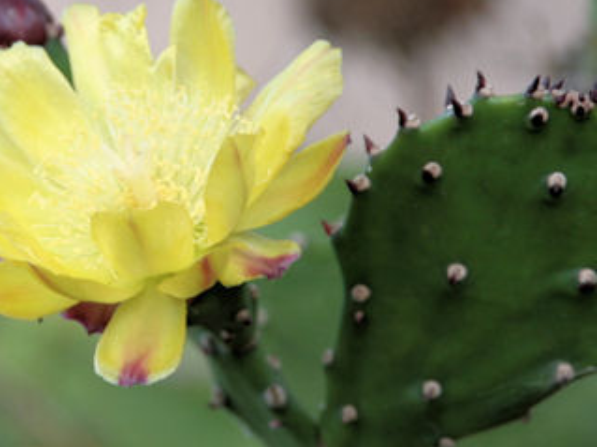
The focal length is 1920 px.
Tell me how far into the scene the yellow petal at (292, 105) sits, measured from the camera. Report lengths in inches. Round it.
11in
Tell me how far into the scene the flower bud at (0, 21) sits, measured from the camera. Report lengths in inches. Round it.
12in
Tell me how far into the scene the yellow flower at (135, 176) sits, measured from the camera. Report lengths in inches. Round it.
12in
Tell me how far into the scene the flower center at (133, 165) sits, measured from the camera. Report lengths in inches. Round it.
12in
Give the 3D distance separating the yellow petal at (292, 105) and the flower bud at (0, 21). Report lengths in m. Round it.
0.06m
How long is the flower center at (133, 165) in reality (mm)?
36mm
